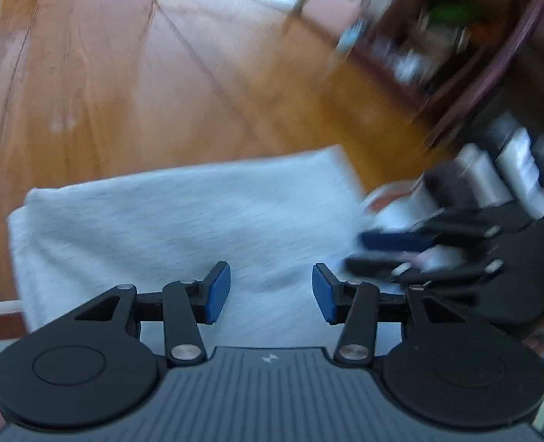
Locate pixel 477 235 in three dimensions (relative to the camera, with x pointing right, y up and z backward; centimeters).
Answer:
(11.8, -0.9, -13.4)

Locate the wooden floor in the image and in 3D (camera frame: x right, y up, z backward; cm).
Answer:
[112, 92], at (-17.8, 14.2, -26.3)

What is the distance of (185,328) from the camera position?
7.3 cm

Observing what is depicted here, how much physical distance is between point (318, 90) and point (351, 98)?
0.117 meters

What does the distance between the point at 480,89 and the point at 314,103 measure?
18.95 inches

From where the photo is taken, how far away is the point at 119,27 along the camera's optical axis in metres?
0.351

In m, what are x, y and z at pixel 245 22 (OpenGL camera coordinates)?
(-0.068, 0.507, -0.610)

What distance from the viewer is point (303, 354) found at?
0.064 metres

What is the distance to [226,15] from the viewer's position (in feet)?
1.944

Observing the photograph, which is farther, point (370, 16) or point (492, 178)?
point (370, 16)

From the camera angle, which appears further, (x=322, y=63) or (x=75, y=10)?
(x=322, y=63)

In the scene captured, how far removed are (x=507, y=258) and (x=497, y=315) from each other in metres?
0.042

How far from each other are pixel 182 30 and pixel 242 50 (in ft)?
0.403

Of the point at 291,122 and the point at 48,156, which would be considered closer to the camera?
the point at 48,156

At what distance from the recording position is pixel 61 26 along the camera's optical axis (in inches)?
11.33

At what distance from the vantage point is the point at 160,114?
0.280 metres

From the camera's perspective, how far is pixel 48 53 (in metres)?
0.245

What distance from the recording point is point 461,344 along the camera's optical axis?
0.191 ft
